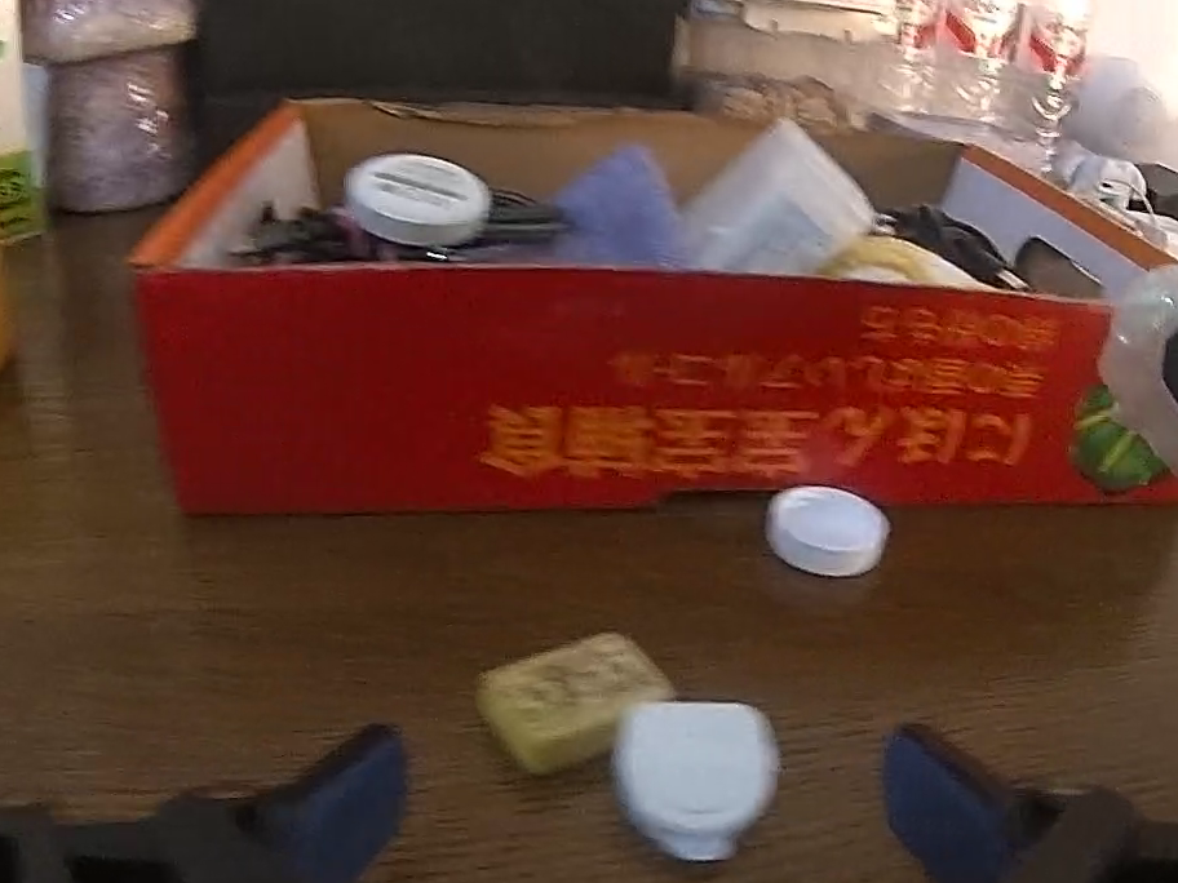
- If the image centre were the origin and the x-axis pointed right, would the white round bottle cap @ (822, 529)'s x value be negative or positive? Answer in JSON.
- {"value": "positive"}
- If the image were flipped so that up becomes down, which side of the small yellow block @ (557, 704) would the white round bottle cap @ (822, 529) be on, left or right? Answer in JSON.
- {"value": "right"}
